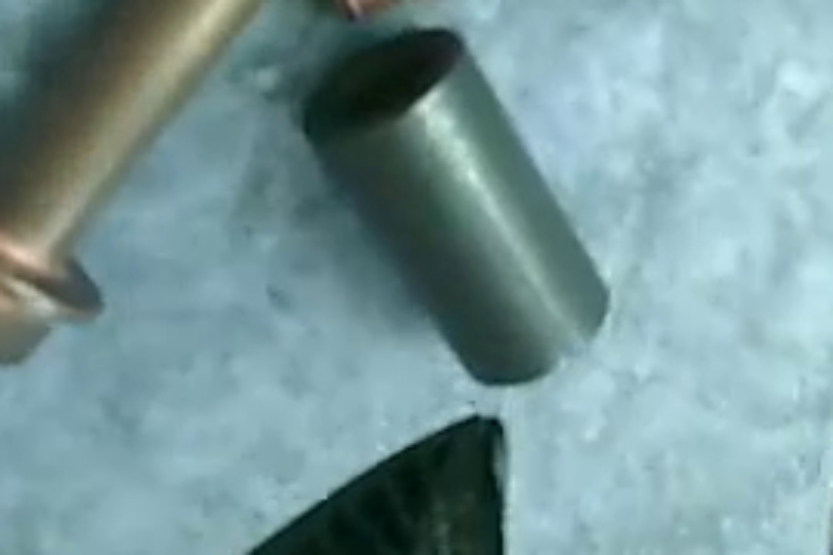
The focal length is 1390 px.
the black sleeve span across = 1.7 cm
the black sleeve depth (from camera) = 13.3 cm
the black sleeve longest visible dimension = 3.9 cm
